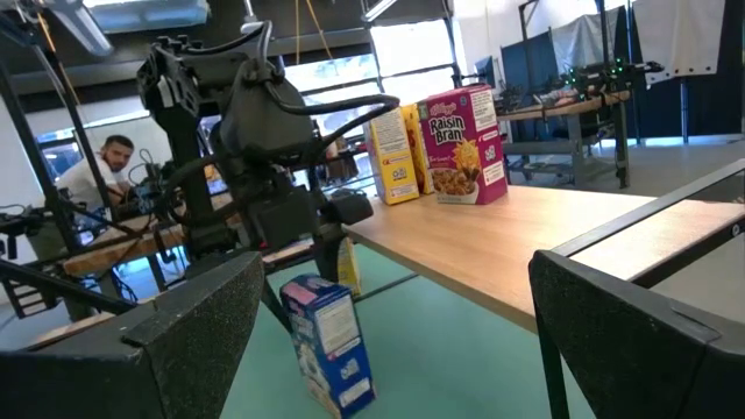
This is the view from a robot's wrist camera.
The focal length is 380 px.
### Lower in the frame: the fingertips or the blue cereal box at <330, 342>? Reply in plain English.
The blue cereal box at <330, 342> is lower in the frame.

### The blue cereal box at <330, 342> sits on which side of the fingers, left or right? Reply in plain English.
For alignment with the blue cereal box at <330, 342>, the direction of travel is left.

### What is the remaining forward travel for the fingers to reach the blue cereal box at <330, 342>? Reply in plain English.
The blue cereal box at <330, 342> lies ahead of the gripper tips, along the gripper axis, by 188 mm.

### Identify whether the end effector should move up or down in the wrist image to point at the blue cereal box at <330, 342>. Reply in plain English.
In image space, the end effector points at the blue cereal box at <330, 342> after moving down.

